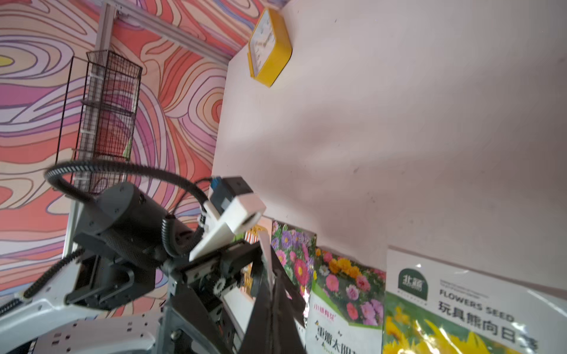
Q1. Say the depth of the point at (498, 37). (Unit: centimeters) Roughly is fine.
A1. 17 cm

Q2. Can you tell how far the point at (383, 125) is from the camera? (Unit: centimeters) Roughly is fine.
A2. 24 cm

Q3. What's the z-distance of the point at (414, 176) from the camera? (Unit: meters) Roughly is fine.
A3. 0.21 m

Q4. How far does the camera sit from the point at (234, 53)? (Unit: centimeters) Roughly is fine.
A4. 77 cm

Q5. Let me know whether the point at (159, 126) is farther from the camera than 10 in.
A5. yes

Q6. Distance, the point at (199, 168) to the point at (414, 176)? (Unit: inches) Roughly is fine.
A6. 29 in

